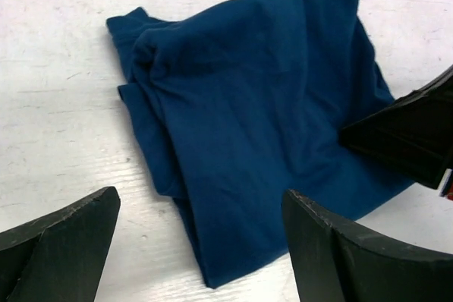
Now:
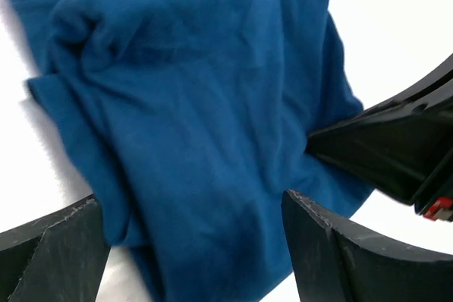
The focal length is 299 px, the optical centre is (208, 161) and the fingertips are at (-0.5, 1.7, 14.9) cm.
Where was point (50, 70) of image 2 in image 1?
[132, 80]
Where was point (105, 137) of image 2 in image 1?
[162, 122]
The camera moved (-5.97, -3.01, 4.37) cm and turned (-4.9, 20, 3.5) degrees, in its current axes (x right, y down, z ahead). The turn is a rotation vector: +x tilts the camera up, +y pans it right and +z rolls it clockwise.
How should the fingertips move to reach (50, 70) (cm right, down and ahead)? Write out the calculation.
Same point in image 1: (132, 80)
Lens distortion: small
Without the rotation = (132, 80) rotated by (4.9, -20, -3.5) degrees = (-8, 44)
Parallax in x = -8 - 50 = -58 px
Pixels from centre = -8 - 208 = -216 px
Depth = (focal length · move right - pixels from centre · move ahead) / parallax = (299 · (-5.97) - (-216) · 4.37) / (-58) = (-1785.03 - (-943.92)) / (-58) = -841.11 / (-58) = 14.5 cm
Right of the camera = (x - centre x) · depth / focal length = (50 - 208) · 14.5 / 299 = -7.7 cm
Down from the camera = (y - centre y) · depth / focal length = (70 - 161) · 14.5 / 299 = -4.4 cm
From the fingertips = (right, down, depth) - fingertips = (-7.7, -4.4, 14.5) - (-0.5, 1.7, 14.9) = (-7.2, -6.1, -0.4) cm
Between the fingers? no
